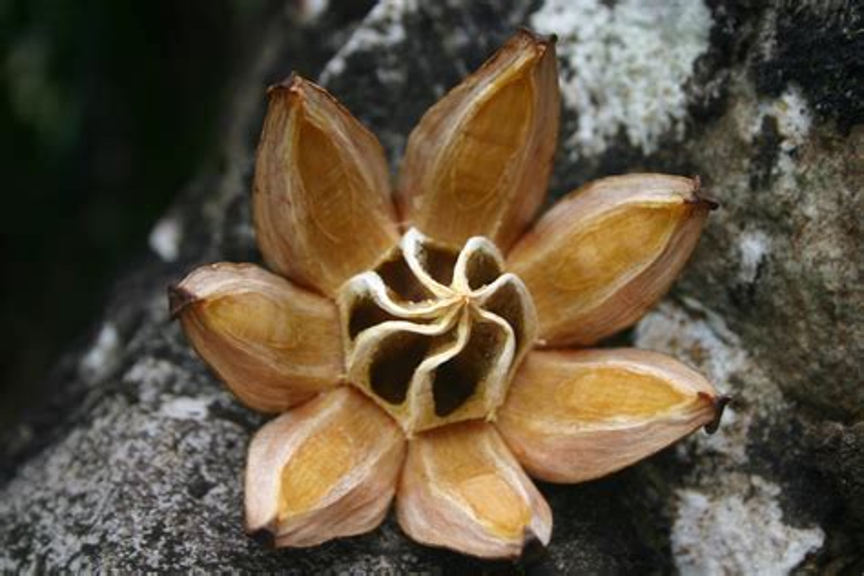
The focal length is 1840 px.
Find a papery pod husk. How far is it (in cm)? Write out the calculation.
Location: (600, 411)
Edge pixels: (498, 425), (724, 398)
Size in the image = √((724 − 498)² + (425 − 398)²) = 228 px
Actual size ≈ 3.1 cm
Distance = focal length × actual size ÷ size in the image = 1840 × 3.1 ÷ 228 = 25.0 cm
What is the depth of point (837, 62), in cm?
25.4
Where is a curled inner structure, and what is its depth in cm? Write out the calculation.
Location: (436, 330)
Edge pixels: (367, 394), (502, 270)
Size in the image = √((502 − 367)² + (394 − 270)²) = 183 px
Actual size ≈ 2.5 cm
Distance = focal length × actual size ÷ size in the image = 1840 × 2.5 ÷ 183 = 25.1 cm
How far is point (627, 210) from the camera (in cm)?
25.3
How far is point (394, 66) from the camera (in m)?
0.294
